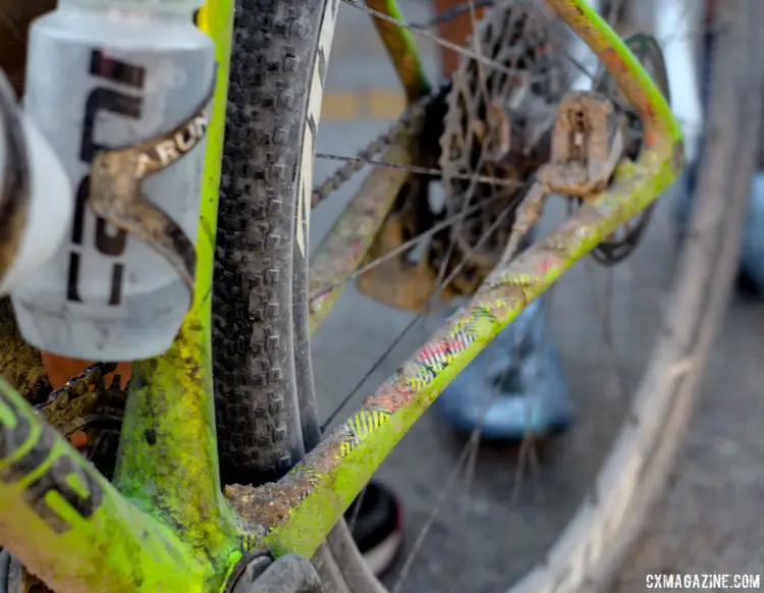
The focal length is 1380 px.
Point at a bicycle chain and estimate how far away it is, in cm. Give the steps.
Location: (377, 146)
Edge pixels: (311, 203), (449, 84)
Apparent size = √((449 - 311)² + (203 - 84)²) = 182 px
Physical size ≈ 9.3 cm
Depth = focal length × physical size / apparent size = 1380 × 9.3 / 182 = 70.5 cm
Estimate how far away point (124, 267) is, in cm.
46.5
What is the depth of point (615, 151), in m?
0.70
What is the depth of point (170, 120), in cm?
45.9
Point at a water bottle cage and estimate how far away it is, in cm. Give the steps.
Location: (131, 200)
Edge pixels: (146, 243), (213, 82)
Apparent size = √((213 - 146)² + (243 - 82)²) = 174 px
Physical size ≈ 5.8 cm
Depth = focal length × physical size / apparent size = 1380 × 5.8 / 174 = 46.0 cm
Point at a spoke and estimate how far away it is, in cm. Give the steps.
Location: (415, 319)
Edge pixels: (321, 429), (510, 205)
Apparent size = √((510 - 321)² + (429 - 205)²) = 293 px
Physical size ≈ 15.4 cm
Depth = focal length × physical size / apparent size = 1380 × 15.4 / 293 = 72.5 cm
